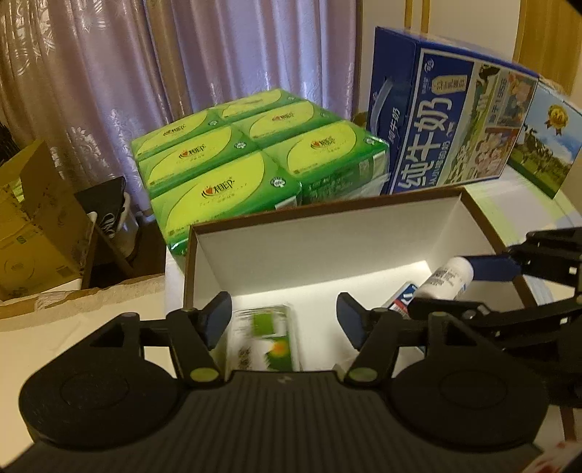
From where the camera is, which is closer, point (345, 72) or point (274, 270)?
point (274, 270)

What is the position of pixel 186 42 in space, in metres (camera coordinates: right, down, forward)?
(-0.396, -0.759, 0.839)

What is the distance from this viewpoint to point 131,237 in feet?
3.982

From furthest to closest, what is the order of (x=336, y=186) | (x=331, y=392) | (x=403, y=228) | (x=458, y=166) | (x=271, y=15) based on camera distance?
1. (x=271, y=15)
2. (x=458, y=166)
3. (x=336, y=186)
4. (x=403, y=228)
5. (x=331, y=392)

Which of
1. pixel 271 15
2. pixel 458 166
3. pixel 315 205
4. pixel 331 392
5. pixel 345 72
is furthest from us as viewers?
pixel 345 72

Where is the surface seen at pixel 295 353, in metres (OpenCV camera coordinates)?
(0.008, 0.094, 0.197)

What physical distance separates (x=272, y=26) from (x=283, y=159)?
0.987 meters

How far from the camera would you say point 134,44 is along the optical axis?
2.586 ft

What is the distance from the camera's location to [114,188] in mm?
1128

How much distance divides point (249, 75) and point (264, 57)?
115 mm

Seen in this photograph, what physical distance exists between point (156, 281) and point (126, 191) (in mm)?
908

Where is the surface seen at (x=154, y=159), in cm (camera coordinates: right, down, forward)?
(-15.7, -8.7, 29.2)

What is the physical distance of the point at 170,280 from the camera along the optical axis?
297mm

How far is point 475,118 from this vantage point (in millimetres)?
279

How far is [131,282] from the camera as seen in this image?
0.618m

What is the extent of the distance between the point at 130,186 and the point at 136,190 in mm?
42

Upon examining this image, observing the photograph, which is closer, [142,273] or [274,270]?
[274,270]

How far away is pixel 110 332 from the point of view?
75 mm

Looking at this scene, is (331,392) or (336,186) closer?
(331,392)

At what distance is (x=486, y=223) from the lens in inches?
7.41

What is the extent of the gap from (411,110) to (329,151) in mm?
108

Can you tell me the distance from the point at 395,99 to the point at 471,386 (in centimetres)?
30.7

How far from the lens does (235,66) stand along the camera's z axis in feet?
3.380
